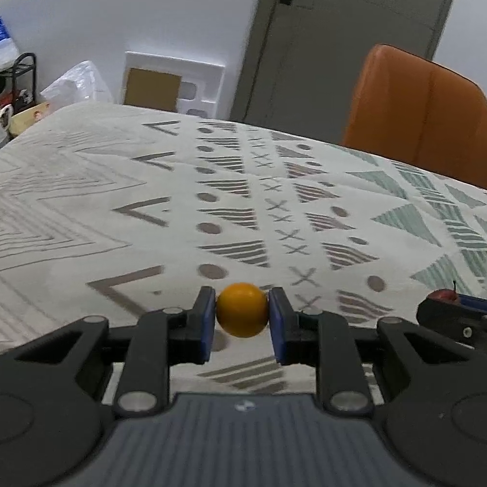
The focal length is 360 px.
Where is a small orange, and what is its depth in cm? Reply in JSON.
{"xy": [240, 307], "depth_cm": 13.3}
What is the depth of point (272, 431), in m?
0.05
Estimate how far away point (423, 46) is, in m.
1.51
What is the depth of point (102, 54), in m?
1.50
